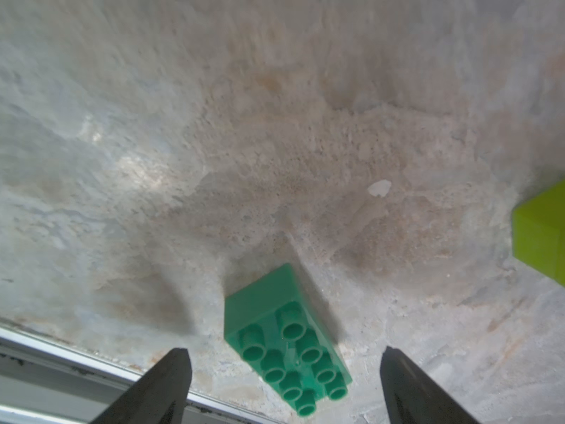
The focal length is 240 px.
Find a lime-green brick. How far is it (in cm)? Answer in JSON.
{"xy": [273, 331], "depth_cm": 8.3}
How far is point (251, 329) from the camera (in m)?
0.081
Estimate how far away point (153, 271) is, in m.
0.083
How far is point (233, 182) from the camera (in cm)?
7.6
